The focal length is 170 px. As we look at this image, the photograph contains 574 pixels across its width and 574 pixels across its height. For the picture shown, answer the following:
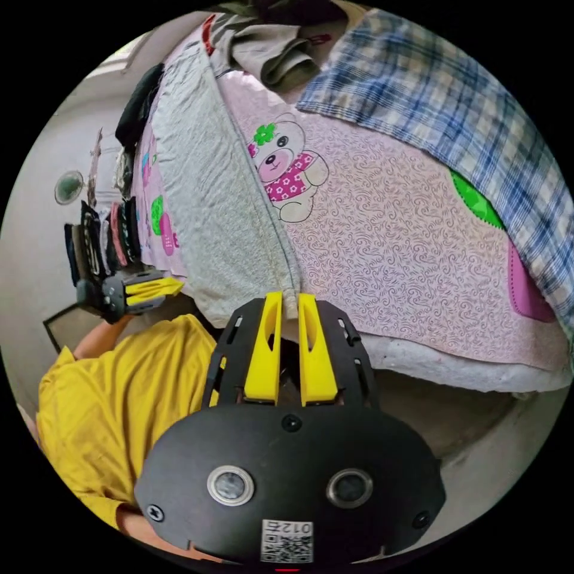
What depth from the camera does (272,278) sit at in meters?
0.203

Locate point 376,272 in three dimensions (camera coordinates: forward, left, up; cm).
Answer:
(14.1, -8.1, 1.9)

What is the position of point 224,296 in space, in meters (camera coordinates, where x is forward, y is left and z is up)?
(0.274, 0.109, -0.006)

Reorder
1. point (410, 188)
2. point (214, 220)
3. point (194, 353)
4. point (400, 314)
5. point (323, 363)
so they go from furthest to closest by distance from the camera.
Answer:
point (194, 353)
point (214, 220)
point (400, 314)
point (410, 188)
point (323, 363)

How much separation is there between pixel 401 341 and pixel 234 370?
162mm

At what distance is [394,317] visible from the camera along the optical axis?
143 millimetres

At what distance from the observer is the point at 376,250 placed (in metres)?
0.135

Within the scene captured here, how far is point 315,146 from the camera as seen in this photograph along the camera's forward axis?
5.16 inches

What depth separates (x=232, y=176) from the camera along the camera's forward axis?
193 mm

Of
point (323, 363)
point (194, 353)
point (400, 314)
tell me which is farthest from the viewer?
point (194, 353)

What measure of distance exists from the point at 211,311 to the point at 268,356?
0.279m

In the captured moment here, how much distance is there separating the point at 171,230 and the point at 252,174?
0.326 m

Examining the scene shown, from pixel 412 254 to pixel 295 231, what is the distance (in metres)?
0.119

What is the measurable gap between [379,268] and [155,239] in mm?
679

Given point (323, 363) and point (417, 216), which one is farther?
point (417, 216)

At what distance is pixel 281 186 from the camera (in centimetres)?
16.6

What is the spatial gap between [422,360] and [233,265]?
0.268 meters

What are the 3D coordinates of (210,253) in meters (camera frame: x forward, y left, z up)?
(0.263, 0.132, 0.067)

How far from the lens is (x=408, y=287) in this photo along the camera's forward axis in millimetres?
129

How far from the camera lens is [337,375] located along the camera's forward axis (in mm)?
65

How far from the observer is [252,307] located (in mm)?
101

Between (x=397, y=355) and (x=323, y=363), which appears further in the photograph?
(x=397, y=355)

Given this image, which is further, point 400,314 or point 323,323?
point 400,314
